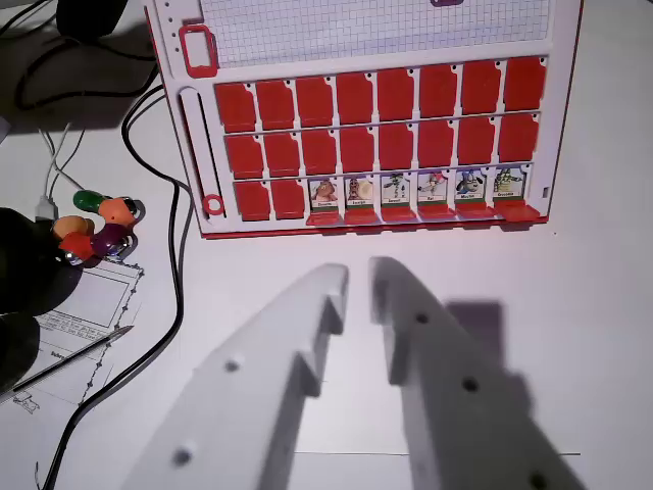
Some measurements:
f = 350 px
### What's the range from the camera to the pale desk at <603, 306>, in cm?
28.5 cm

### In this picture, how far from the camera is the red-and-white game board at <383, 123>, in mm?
282 mm

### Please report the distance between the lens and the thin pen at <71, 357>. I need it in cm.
30.6 cm

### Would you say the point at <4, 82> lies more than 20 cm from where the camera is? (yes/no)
yes

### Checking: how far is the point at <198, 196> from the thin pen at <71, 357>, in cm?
17.6 cm

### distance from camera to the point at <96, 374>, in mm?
301 mm

